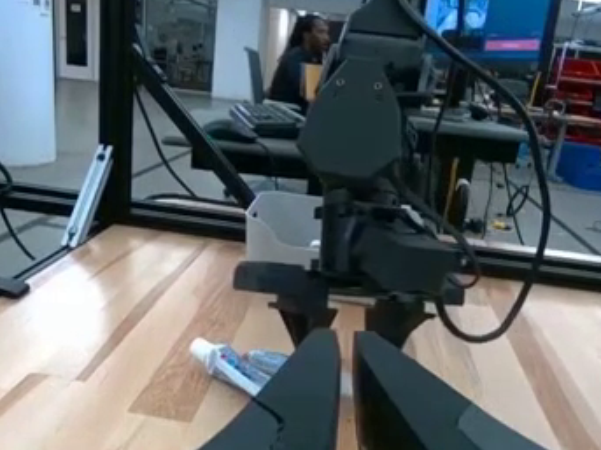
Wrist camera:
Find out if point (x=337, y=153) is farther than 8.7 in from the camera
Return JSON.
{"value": true}
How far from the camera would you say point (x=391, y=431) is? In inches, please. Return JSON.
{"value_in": 3.0}
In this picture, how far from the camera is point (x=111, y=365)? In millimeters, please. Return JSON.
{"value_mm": 443}
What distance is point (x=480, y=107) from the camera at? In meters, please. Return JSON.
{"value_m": 1.344}
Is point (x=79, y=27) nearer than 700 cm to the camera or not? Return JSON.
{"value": true}
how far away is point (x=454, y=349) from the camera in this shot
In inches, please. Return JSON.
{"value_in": 21.2}
